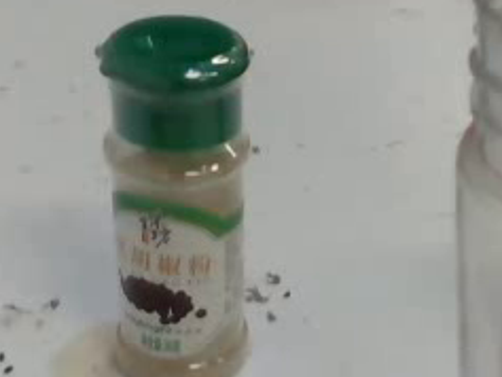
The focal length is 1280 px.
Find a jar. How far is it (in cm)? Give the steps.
Pixel: (174, 70)
Opposite edges: (115, 203), (242, 203)
Apparent size = 242 - 115 = 127 px
Physical size: about 3.3 cm
Distance from the camera = focal length * physical size / apparent size = 1280 * 3.3 / 127 = 33.3 cm
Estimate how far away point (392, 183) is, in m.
0.47
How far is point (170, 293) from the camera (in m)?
0.35
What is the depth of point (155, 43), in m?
0.32
